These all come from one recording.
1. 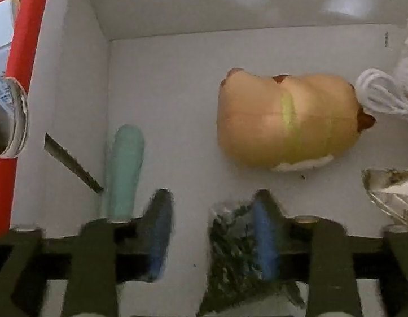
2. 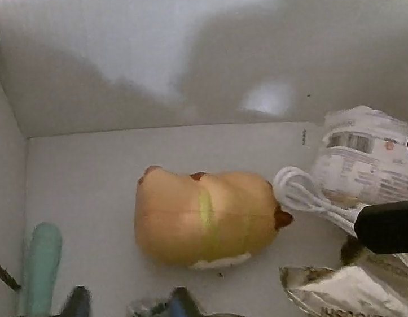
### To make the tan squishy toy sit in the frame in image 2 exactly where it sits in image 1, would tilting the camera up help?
No.

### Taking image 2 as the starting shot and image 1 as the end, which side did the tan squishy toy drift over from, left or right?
Left.

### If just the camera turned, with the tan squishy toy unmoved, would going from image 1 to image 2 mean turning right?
Yes.

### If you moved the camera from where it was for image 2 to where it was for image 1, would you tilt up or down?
Down.

